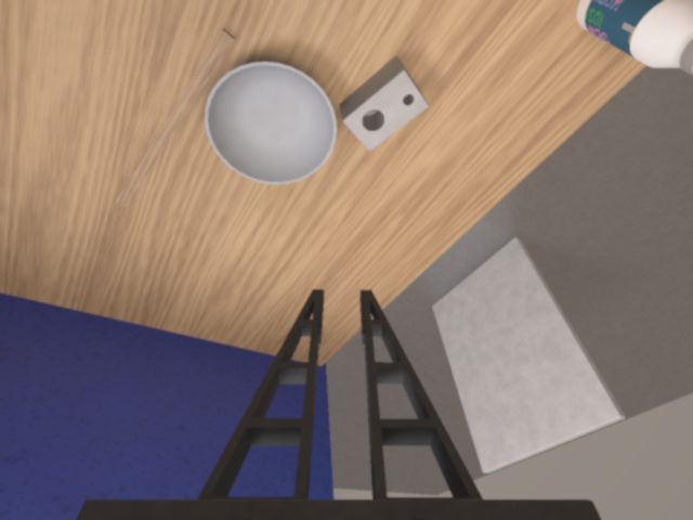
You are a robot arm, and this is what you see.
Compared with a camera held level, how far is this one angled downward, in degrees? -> 44°
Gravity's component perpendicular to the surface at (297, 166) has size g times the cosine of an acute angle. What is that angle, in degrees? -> 53°
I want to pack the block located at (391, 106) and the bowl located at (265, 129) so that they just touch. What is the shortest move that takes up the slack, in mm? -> 6 mm
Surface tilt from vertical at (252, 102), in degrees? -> 90°
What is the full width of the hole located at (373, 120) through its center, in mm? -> 23 mm
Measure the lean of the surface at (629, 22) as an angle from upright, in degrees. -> 0°
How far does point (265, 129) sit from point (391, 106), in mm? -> 138 mm
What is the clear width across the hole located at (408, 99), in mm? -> 11 mm
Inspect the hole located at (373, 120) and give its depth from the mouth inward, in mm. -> 35 mm
